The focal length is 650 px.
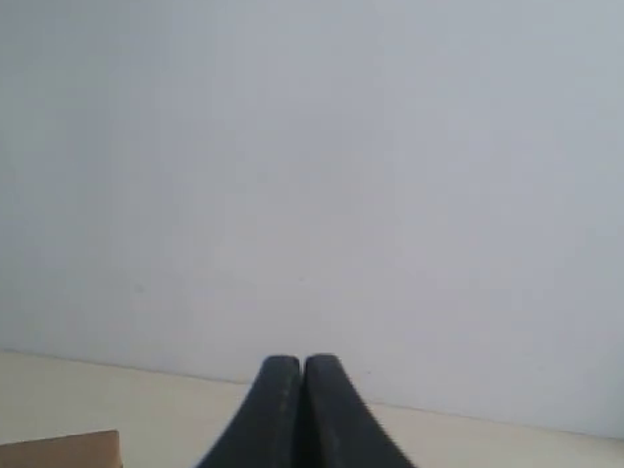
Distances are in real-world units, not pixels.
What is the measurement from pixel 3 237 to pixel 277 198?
0.41 m

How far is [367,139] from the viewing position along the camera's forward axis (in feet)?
2.46

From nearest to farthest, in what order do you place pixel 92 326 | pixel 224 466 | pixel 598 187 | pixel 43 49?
pixel 224 466
pixel 598 187
pixel 43 49
pixel 92 326

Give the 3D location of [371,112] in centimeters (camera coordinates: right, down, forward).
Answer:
(6.7, -13.8, 73.7)

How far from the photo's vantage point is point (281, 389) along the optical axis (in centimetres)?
10.0

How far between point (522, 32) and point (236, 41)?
30.8 cm

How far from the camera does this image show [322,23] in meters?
0.71

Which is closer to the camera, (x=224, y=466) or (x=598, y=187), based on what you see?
(x=224, y=466)

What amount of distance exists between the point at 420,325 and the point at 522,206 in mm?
193

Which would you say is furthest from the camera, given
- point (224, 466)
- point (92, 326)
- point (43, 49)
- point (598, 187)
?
point (92, 326)

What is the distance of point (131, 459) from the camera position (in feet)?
2.45

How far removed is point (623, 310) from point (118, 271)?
2.073ft

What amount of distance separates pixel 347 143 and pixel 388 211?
9.5 centimetres

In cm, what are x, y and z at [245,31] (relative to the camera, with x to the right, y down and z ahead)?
(-7.5, -22.9, 73.2)

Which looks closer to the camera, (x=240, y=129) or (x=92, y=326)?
(x=240, y=129)

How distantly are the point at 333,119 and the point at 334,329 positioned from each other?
0.900ft

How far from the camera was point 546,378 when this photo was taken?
2.617 ft

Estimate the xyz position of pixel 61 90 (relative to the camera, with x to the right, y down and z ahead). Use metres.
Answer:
(-0.316, -0.180, 0.817)

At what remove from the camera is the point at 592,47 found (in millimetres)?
659

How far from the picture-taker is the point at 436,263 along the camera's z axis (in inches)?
31.04

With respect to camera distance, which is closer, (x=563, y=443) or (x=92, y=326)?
(x=563, y=443)

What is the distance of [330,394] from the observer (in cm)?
9.9

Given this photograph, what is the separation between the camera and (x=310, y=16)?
0.71 meters
